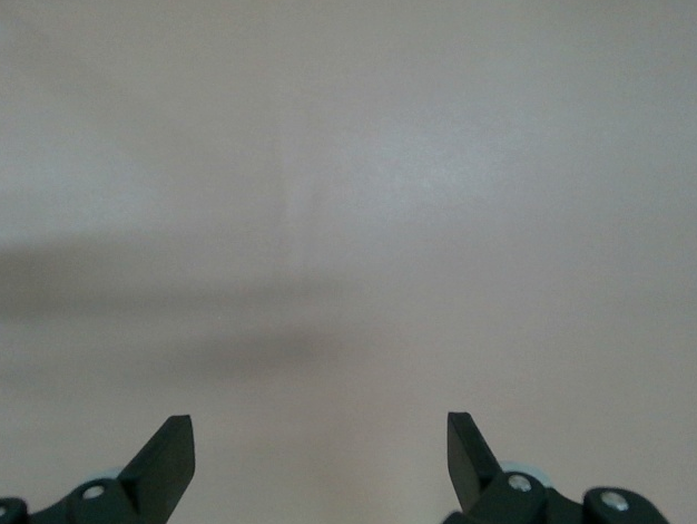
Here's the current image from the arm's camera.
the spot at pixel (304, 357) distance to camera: 64 cm
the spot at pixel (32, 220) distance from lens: 63 cm
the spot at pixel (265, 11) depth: 58 cm
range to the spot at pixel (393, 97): 59 cm
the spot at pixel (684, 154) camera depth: 59 cm
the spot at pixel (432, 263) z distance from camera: 62 cm
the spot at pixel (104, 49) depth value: 60 cm
